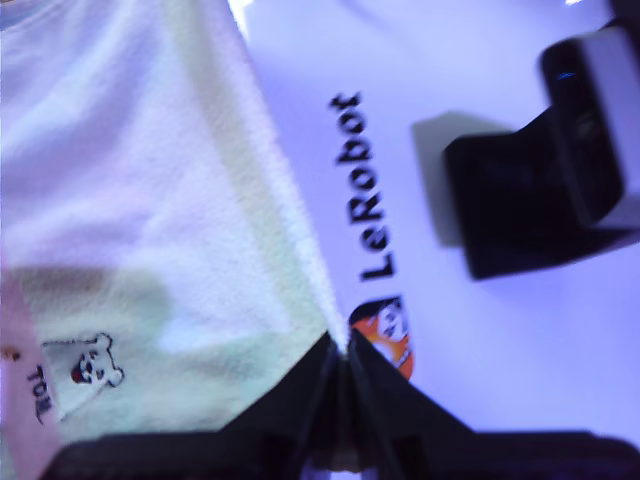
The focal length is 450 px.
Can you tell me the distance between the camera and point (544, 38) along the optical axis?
31.2cm

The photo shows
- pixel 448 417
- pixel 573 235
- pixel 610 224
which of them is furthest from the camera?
pixel 573 235

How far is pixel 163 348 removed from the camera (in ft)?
0.66

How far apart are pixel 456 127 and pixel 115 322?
0.711 feet

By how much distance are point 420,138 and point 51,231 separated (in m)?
0.20

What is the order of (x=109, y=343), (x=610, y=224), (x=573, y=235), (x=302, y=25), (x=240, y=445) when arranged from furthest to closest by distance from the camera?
1. (x=302, y=25)
2. (x=573, y=235)
3. (x=109, y=343)
4. (x=610, y=224)
5. (x=240, y=445)

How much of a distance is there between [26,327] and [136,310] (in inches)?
1.80

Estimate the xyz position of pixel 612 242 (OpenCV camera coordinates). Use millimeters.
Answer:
(133, -1, 212)

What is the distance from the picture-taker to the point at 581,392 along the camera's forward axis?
0.822 ft

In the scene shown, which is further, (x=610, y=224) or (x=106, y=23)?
(x=106, y=23)

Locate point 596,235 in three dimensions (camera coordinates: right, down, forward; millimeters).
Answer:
(129, -5, 218)

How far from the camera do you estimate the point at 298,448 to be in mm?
75

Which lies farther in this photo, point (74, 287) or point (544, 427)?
point (544, 427)

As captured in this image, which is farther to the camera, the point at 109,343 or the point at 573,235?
the point at 573,235

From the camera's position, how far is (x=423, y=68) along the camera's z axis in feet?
0.93

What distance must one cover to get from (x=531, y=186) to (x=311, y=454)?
0.22m

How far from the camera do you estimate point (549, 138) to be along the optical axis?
0.24 meters

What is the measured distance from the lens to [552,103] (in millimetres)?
182

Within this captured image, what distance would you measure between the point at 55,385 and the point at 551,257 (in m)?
0.25

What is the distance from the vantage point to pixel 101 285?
0.20 m

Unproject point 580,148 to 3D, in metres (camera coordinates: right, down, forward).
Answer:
(0.096, -0.037, 0.172)

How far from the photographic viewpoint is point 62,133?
213mm
